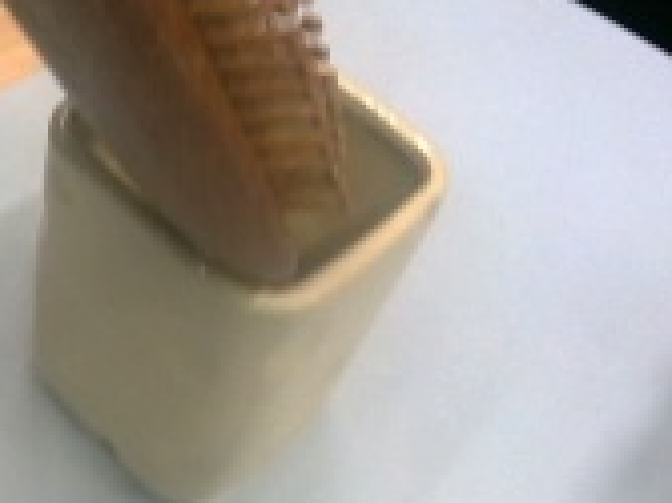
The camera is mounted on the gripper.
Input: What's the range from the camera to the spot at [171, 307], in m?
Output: 0.199 m
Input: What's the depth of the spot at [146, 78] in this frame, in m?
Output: 0.122 m
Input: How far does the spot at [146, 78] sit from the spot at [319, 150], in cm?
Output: 4.2 cm
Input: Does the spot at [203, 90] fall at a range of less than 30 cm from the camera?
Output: yes
